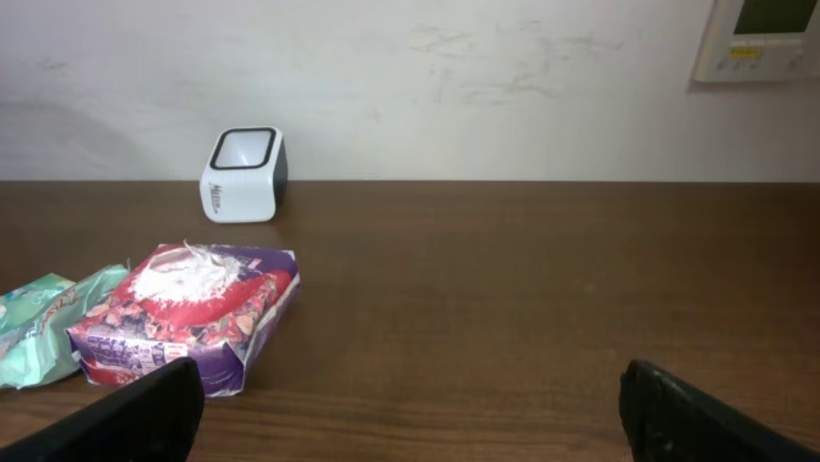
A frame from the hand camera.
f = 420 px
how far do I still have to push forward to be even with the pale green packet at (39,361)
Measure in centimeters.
14.6
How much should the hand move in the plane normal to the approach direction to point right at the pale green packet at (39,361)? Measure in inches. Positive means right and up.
[-10.0, -5.1]
